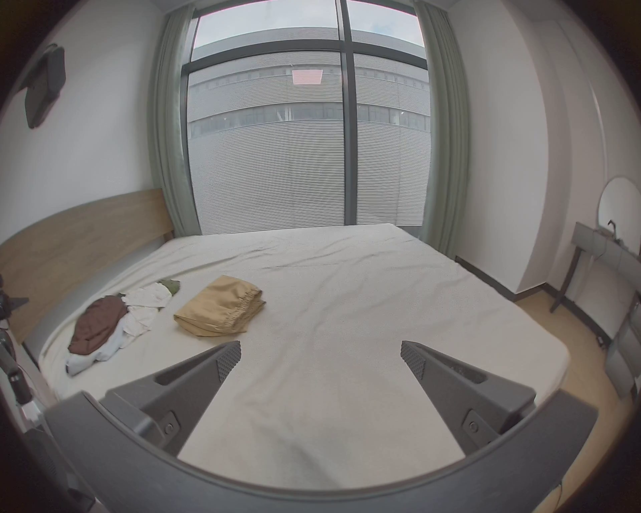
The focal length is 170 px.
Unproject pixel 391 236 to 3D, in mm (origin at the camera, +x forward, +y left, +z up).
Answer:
(1119, -488, 139)

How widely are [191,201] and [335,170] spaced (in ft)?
4.130

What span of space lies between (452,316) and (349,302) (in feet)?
1.066

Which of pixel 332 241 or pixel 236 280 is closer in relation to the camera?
pixel 236 280

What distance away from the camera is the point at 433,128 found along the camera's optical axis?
1063 millimetres

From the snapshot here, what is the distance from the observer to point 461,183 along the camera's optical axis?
3.886 feet

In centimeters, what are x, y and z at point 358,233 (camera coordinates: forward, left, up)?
(120.2, -27.3, 17.1)

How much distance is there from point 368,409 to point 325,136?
162.3 cm

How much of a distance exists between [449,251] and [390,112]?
1368mm

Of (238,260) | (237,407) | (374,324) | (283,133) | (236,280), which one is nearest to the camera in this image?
(237,407)

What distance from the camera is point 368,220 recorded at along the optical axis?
1462 mm

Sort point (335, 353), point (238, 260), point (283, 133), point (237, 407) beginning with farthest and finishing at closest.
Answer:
point (283, 133), point (238, 260), point (335, 353), point (237, 407)

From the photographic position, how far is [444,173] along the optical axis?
118.0cm

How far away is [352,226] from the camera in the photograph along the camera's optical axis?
4.498 ft

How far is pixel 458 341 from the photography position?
1.127 feet

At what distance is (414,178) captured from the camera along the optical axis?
1320 millimetres

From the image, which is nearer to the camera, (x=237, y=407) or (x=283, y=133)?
(x=237, y=407)

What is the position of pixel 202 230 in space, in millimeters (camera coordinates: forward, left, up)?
(1408, 1085, 248)

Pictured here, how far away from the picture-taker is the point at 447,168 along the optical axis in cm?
115.8

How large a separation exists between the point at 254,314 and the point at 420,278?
625 millimetres

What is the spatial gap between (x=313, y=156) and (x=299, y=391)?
1498 mm

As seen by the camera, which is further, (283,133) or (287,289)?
(283,133)

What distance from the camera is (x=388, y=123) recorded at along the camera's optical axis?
1.139 m
